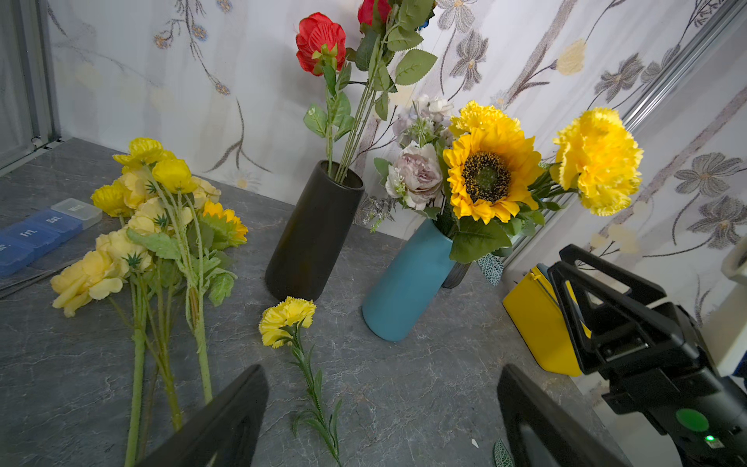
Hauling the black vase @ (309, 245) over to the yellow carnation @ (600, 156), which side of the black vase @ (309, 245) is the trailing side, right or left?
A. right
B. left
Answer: B
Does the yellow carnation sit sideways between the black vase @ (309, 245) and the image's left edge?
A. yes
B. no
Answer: B
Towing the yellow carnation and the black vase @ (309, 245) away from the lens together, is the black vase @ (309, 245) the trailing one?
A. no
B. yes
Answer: A
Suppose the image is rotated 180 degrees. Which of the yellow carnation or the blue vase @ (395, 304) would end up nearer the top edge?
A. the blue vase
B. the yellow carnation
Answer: A
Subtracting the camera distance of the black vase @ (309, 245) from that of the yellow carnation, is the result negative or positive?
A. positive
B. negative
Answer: B
